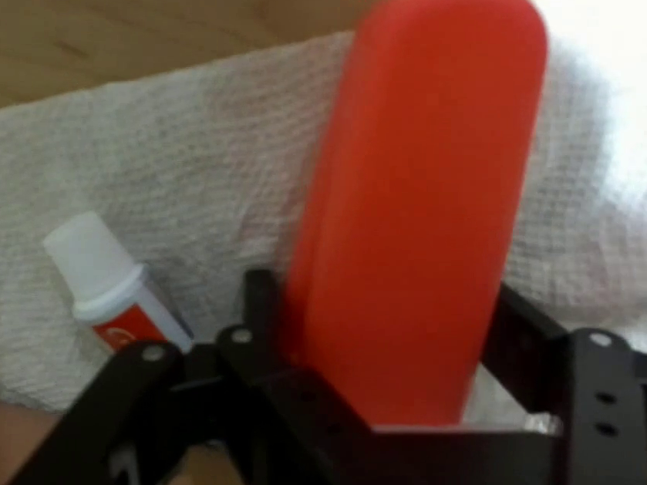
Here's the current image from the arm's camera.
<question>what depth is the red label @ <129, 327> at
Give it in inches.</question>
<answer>The camera is 6.0 in from the red label @ <129, 327>.</answer>
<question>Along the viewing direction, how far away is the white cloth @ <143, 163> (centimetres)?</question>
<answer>Roughly 15.0 cm from the viewpoint.</answer>
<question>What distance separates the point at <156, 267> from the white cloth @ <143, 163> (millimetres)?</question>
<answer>Roughly 31 mm in a straight line.</answer>
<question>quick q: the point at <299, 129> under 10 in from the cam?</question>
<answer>yep</answer>
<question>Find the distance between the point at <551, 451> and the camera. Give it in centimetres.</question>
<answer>I'd estimate 9.1 cm.</answer>
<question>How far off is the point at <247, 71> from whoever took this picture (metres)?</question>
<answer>Approximately 0.143 m.</answer>
